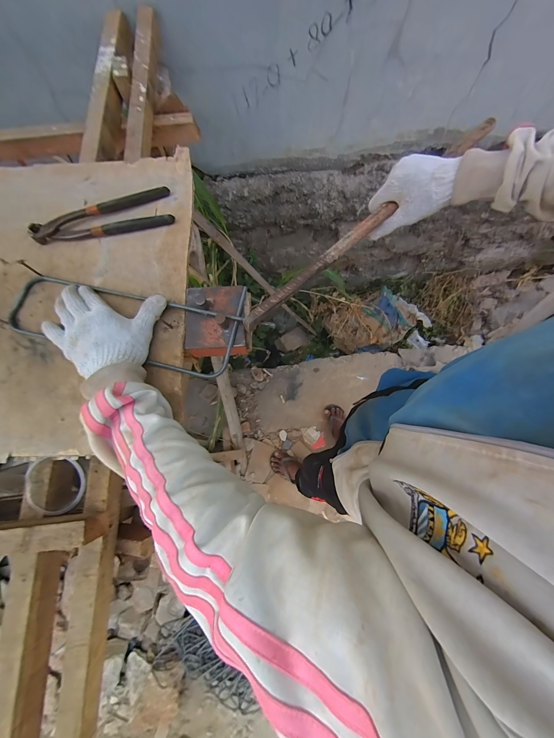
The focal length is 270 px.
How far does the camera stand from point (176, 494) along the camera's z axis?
0.801 ft

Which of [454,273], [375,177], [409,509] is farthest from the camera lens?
[454,273]

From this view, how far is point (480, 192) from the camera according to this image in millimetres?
375

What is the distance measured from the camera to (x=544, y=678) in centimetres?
10.4

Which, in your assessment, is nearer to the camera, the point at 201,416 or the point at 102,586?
the point at 102,586

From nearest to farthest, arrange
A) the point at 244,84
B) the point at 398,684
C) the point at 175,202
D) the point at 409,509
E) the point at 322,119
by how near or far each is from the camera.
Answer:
the point at 398,684 → the point at 409,509 → the point at 175,202 → the point at 244,84 → the point at 322,119

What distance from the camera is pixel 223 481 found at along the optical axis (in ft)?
0.902

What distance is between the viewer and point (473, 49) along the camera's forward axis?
0.837 m

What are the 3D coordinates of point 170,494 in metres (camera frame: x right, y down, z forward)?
(-0.095, 0.112, 0.243)

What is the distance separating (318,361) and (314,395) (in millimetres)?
187

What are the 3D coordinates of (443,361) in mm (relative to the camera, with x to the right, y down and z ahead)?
(863, -40, 1411)

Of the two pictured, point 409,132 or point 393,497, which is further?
point 409,132

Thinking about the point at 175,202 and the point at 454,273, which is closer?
the point at 175,202

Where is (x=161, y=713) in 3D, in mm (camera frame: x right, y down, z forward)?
(-459, 1367, 1078)

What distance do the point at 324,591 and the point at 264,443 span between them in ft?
4.018

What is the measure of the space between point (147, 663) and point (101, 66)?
2023 mm

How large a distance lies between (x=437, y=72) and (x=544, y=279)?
1.699 metres

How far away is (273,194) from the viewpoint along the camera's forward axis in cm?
120.5

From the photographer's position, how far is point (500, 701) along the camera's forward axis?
0.102 m

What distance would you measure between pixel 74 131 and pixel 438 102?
1167 millimetres

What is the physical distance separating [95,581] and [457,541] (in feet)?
1.658

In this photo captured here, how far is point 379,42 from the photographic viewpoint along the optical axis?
0.789 m

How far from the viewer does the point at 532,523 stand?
13.1 centimetres
